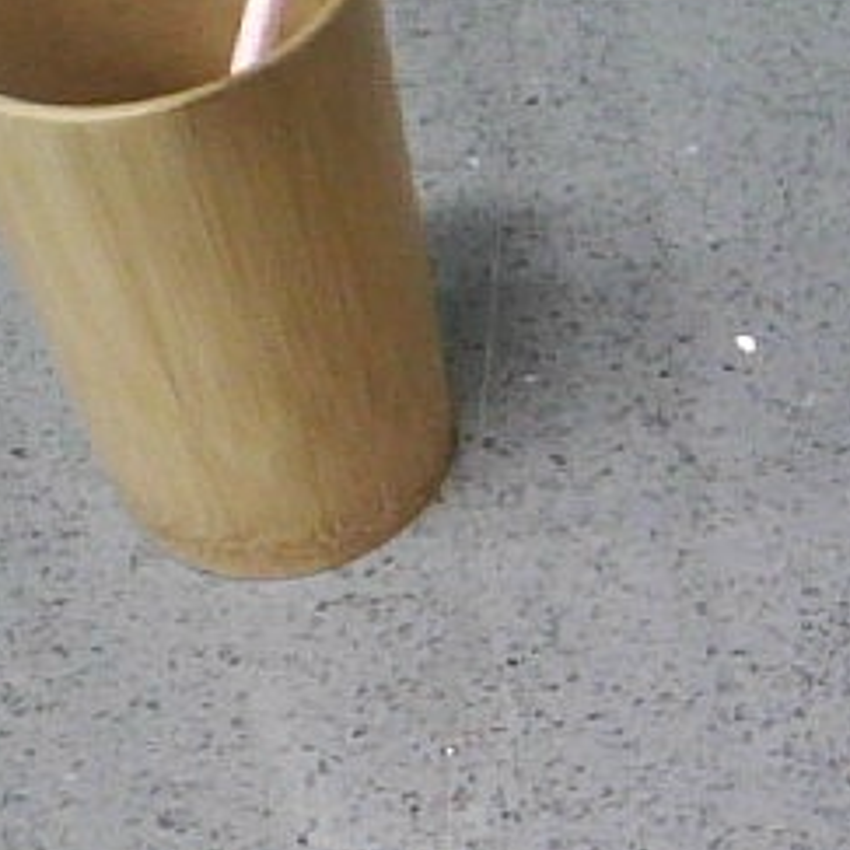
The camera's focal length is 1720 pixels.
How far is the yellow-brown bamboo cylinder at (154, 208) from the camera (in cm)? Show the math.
Actual size ≈ 7.5 cm
Opposite edges: (0, 238), (406, 160)
Size in pixels = sqrt((406 - 0)^2 + (238 - 160)^2) = 413 px
Distance from the camera = focal length * actual size / size in pixels = 1720 * 7.5 / 413 = 31.2 cm
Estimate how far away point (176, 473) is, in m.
0.357
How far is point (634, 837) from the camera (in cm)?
34.4
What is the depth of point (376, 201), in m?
0.323
